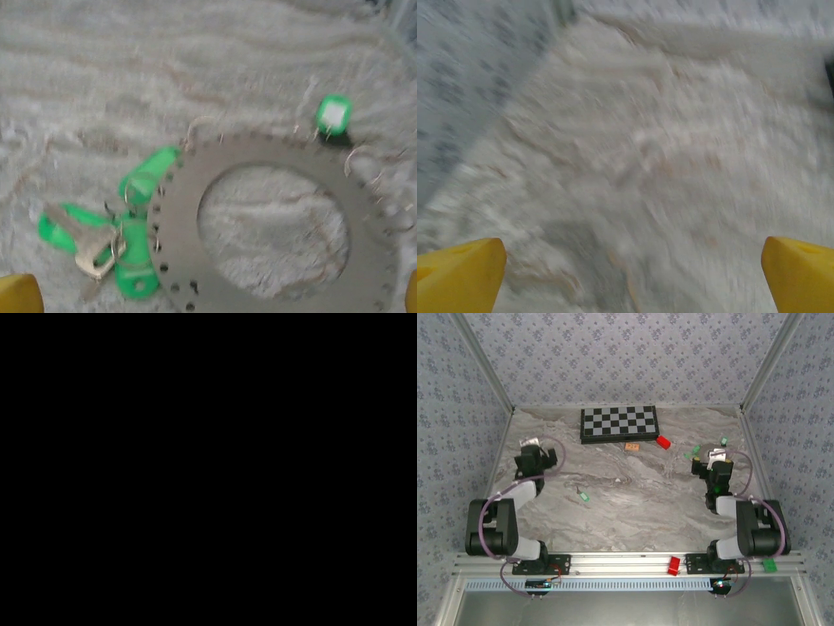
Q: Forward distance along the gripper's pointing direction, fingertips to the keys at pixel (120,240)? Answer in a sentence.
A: The along-axis distance from the fingertips to the keys at pixel (120,240) works out to 8.6cm.
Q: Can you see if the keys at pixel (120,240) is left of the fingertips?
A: Yes.
